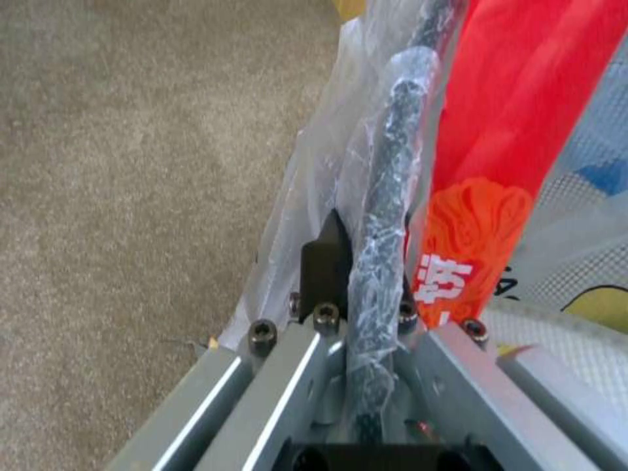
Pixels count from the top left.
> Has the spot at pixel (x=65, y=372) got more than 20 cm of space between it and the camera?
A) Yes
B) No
A
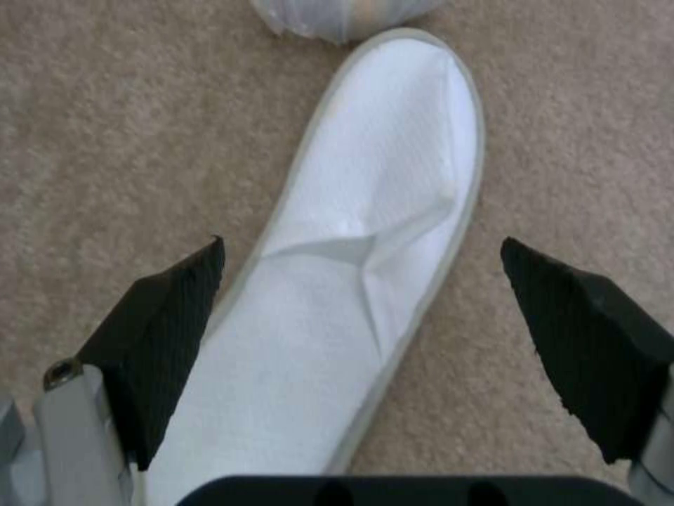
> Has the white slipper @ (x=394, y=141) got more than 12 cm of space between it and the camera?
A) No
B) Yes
B
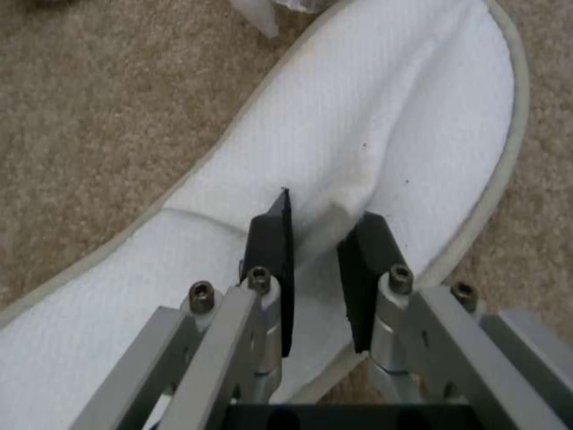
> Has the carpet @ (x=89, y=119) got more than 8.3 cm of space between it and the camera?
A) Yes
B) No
A
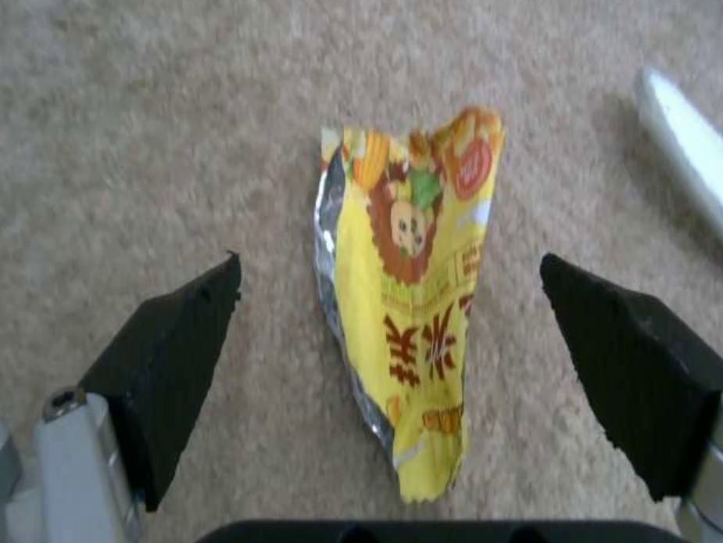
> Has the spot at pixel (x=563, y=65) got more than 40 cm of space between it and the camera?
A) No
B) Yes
A
